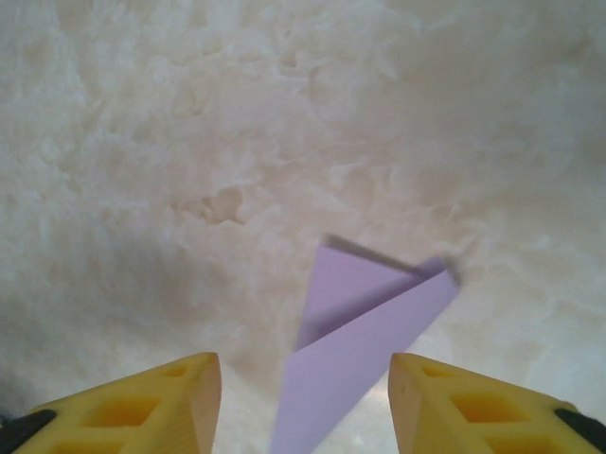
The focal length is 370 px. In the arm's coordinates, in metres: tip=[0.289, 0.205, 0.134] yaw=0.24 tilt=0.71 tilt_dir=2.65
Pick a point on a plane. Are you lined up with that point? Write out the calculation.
Plane: at (365, 331)
Spot straight below the gripper: (424, 299)
Offset right in the picture ≈ -0.030 m
Offset up in the picture ≈ -0.019 m
Picture right, in the arm's axes = (cos(yaw), sin(yaw)) = (cos(0.24), sin(0.24)) = (0.971, 0.238)
Picture up, in the arm's axes = (-sin(yaw), cos(yaw)) = (-0.238, 0.971)
Move = offset right × picture right + offset up × picture up = -0.030 × (0.971, 0.238) + (-0.019) × (-0.238, 0.971) = (-0.025, -0.026) m
Target = tip + move = (0.289, 0.205) + (-0.025, -0.026) = (0.264, 0.179) m
Length of the move = √((-0.025)² + (-0.026)²) = 0.036 m
Lined up (within 0.02 m)? 0.036 ≥ 0.02, so no
